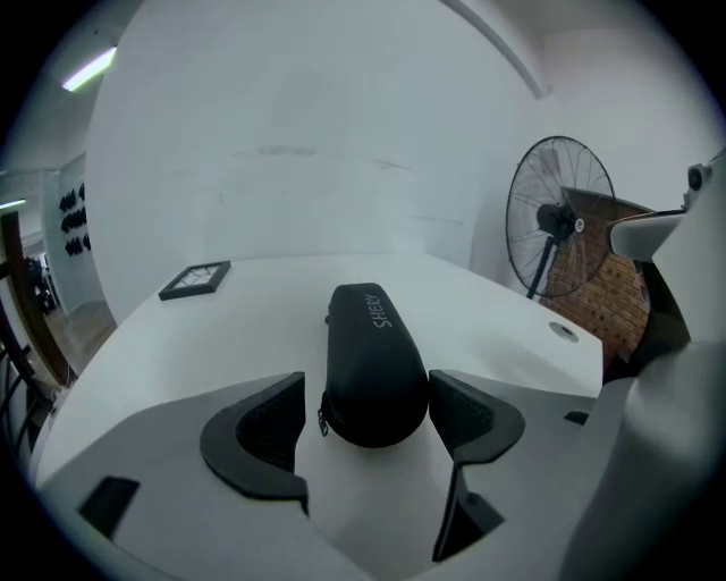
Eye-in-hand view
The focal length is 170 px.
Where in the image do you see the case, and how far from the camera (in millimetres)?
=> x=371, y=364, 104 mm
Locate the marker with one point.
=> Not in frame
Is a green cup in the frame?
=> No
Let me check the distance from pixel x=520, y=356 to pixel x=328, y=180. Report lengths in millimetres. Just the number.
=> 540
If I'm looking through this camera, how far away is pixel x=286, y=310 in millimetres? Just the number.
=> 224
